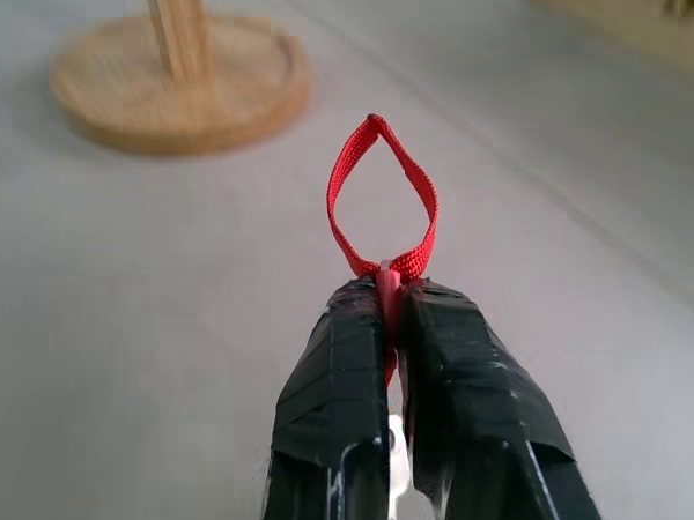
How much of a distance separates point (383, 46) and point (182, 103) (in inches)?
5.74

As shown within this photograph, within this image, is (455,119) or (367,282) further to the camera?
(455,119)

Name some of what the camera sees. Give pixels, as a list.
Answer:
- thin red cord keychain (383, 194)

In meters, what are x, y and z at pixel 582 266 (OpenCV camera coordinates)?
(0.100, 0.003, 0.194)

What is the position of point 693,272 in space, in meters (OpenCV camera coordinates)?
(0.150, 0.005, 0.199)

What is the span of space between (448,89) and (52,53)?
244 millimetres

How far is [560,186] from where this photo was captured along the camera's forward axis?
0.226 metres

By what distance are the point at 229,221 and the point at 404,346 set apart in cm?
13.9

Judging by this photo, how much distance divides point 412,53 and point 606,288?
200 millimetres

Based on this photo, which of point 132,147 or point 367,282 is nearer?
point 367,282

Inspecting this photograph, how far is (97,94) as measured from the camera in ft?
0.773

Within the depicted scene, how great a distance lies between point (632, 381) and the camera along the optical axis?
0.159m

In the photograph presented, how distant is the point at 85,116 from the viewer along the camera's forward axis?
0.223 metres

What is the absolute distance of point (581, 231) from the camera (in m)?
0.208

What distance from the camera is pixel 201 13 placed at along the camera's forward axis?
231 millimetres

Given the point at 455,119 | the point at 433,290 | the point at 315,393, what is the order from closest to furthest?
1. the point at 315,393
2. the point at 433,290
3. the point at 455,119

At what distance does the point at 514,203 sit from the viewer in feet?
0.704

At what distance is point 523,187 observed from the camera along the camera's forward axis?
223 mm
